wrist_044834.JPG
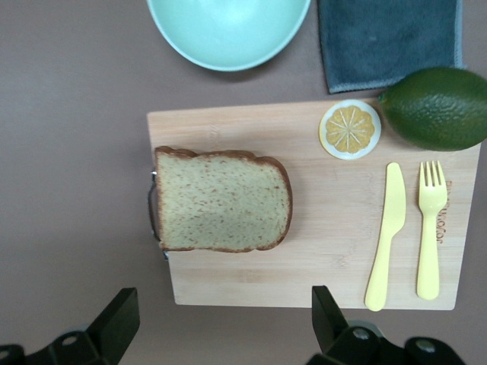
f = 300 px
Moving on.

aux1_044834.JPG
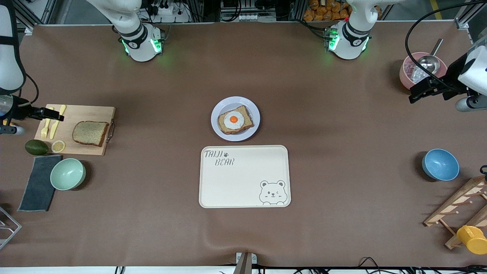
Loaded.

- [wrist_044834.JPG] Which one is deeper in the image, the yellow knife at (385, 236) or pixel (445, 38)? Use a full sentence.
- Of pixel (445, 38) and the yellow knife at (385, 236), the more remote from the camera is the yellow knife at (385, 236).
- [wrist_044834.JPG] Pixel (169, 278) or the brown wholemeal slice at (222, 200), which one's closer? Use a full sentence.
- The brown wholemeal slice at (222, 200) and pixel (169, 278) differ in depth, and the closer of them is the brown wholemeal slice at (222, 200).
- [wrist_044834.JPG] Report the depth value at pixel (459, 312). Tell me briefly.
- Pixel (459, 312) has a depth from the camera of 0.336 m.
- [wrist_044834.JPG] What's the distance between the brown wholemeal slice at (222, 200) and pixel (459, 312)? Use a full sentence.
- The distance of the brown wholemeal slice at (222, 200) from pixel (459, 312) is about 0.302 m.
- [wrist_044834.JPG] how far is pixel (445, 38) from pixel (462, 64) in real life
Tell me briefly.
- Going straight from pixel (462, 64) to pixel (445, 38) covers 0.029 m.
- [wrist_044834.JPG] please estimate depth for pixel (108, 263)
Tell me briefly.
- The z-distance from the camera to pixel (108, 263) is 0.374 m.
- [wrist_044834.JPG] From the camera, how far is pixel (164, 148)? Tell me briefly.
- The camera's distance to pixel (164, 148) comes out to 0.308 m.
